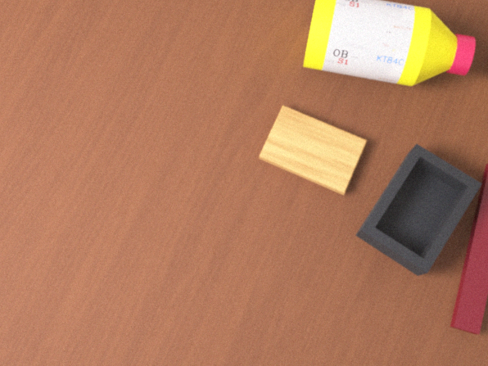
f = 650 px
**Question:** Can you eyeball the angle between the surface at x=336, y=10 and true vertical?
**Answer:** 83 degrees

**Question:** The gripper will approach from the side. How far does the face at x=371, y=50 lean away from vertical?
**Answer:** 49 degrees

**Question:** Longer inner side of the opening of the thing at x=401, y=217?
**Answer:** 64 millimeters

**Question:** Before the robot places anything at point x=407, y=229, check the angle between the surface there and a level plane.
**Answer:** 0 degrees

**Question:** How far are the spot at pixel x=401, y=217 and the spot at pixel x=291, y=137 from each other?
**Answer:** 104 millimeters

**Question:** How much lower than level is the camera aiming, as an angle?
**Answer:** 78 degrees

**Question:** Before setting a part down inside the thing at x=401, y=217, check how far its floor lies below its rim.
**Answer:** 21 millimeters

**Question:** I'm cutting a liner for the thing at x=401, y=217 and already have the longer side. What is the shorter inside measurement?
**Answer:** 41 millimeters

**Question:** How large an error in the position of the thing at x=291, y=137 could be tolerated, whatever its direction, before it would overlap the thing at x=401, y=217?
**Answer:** 24 millimeters

